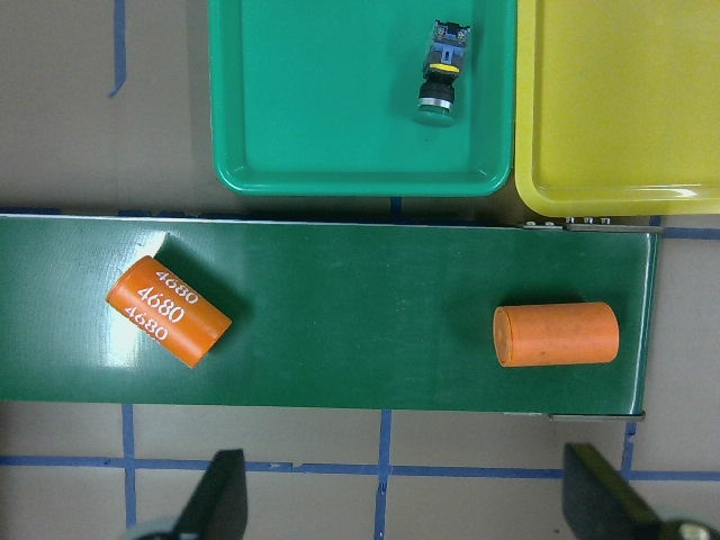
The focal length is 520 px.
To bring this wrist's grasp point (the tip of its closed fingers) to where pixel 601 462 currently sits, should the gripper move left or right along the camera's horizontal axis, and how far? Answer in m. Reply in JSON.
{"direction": "right", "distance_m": 0.048}

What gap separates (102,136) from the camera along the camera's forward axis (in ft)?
1.507

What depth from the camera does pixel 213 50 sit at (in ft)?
1.405

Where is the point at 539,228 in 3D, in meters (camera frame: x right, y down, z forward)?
(0.138, -0.032, 0.409)

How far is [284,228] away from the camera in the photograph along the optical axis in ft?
1.328

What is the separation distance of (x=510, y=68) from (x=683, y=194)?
18.9cm

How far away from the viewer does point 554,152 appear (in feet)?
1.516

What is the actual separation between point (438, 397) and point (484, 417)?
0.330 ft

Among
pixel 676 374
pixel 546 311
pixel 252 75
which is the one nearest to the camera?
pixel 546 311

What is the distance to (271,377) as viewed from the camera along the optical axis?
422 millimetres

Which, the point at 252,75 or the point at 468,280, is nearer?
the point at 468,280

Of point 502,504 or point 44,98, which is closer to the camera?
point 44,98

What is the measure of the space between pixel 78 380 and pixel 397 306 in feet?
0.864

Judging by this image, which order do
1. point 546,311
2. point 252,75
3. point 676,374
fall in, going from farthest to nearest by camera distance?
1. point 676,374
2. point 252,75
3. point 546,311

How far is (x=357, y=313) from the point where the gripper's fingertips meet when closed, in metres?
0.256

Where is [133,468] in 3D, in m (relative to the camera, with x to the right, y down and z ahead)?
(-0.221, 0.192, 0.504)

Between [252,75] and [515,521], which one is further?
[515,521]

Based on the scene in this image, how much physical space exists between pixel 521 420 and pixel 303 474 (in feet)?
0.710

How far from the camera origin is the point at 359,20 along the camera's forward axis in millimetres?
445

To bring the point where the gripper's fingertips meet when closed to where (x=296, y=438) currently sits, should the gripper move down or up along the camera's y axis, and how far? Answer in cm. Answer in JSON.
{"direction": "down", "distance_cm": 10.3}

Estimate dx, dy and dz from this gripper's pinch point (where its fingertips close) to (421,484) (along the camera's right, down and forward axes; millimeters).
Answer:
(46, 151, 348)

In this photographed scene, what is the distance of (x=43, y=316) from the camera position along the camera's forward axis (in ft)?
1.353

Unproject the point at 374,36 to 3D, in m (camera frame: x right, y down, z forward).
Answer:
(0.010, -0.200, 0.448)

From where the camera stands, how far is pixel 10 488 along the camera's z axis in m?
0.507

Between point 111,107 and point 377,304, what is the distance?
289 millimetres

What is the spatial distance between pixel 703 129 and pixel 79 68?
1.801 ft

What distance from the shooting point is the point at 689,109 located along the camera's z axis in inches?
18.02
